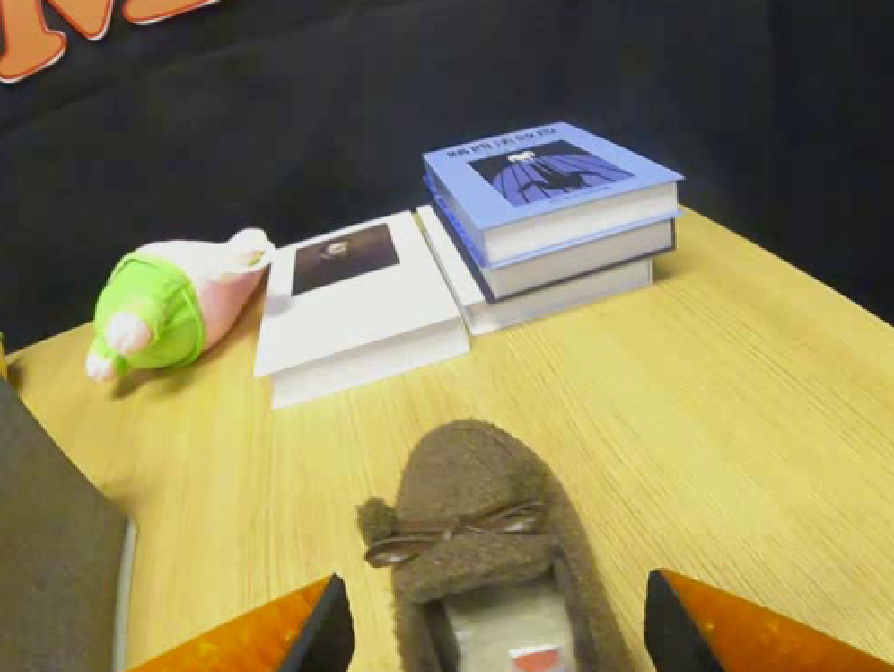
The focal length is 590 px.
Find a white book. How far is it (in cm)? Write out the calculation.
Location: (361, 315)
Edges: (259, 335), (443, 279)
Size in pixels = sqrt((443 - 259)^2 + (335 - 279)^2) = 192 px
True size ≈ 16.0 cm
Depth = focal length * true size / size in pixels = 590 * 16.0 / 192 = 49.2 cm
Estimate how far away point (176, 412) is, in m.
0.435
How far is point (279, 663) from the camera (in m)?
0.095
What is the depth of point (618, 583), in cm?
25.0
